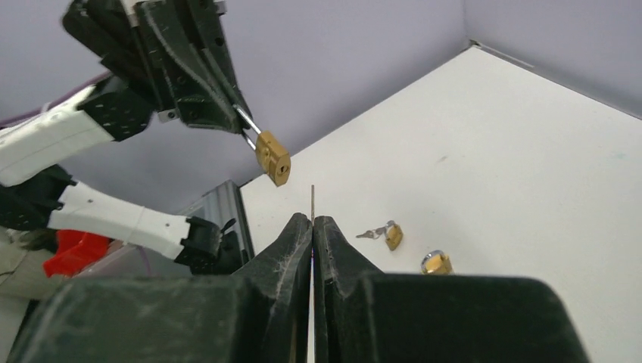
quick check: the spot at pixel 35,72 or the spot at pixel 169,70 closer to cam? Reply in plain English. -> Looking at the spot at pixel 35,72 and the spot at pixel 169,70, what sits nearer the lens is the spot at pixel 169,70.
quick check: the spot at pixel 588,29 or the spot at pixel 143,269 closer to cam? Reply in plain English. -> Looking at the spot at pixel 588,29 and the spot at pixel 143,269, what sits nearer the lens is the spot at pixel 588,29.
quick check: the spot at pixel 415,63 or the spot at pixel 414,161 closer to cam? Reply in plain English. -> Looking at the spot at pixel 415,63 and the spot at pixel 414,161, what sits nearer the lens is the spot at pixel 414,161.
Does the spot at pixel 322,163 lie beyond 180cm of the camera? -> no
